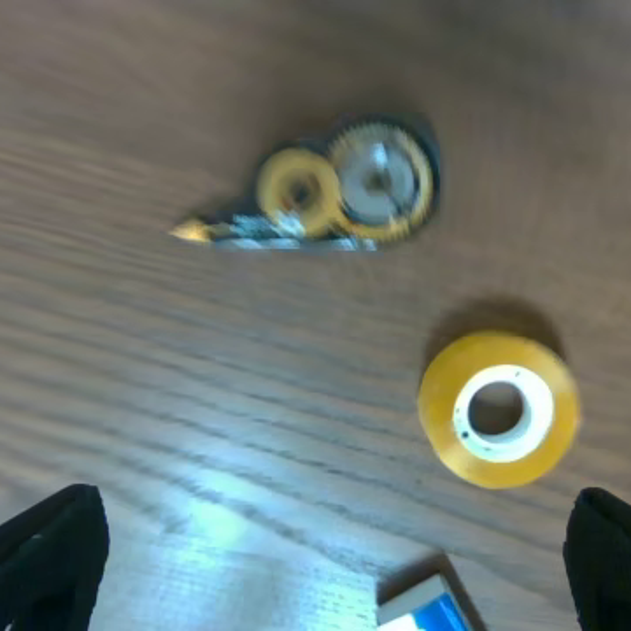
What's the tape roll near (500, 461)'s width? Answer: 5.6 cm
